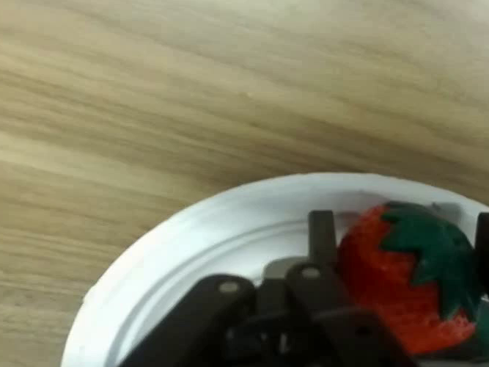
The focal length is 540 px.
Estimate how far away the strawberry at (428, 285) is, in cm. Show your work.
Real size ≈ 4.5 cm
Edge pixels: (359, 219), (474, 330)
Size in pixels = √((474 - 359)² + (330 - 219)²) = 160 px
Depth = focal length × real size / size in pixels = 540 × 4.5 / 160 = 15.2 cm
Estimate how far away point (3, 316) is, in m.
0.220
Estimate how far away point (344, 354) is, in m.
0.090
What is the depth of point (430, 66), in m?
0.191
